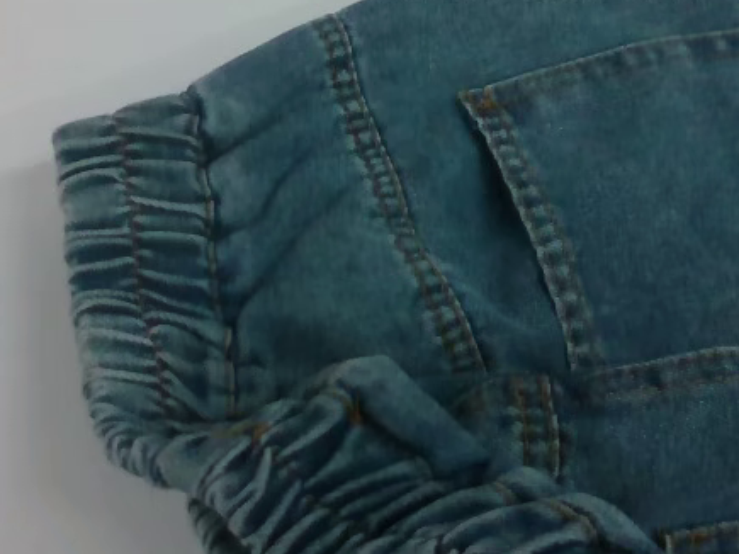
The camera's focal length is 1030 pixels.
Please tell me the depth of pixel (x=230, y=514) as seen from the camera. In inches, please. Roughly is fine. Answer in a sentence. The camera sees pixel (x=230, y=514) at a depth of 9 in.
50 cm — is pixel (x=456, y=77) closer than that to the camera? Yes
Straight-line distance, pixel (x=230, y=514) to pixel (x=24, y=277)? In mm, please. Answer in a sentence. The real-world distance between pixel (x=230, y=514) and pixel (x=24, y=277) is approximately 105 mm.
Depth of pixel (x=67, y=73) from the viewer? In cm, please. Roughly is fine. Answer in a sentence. The estimated depth of pixel (x=67, y=73) from the camera is 33 cm.
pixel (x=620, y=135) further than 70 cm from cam No
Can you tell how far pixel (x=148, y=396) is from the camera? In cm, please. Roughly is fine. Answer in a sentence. Pixel (x=148, y=396) has a depth from the camera of 27 cm.
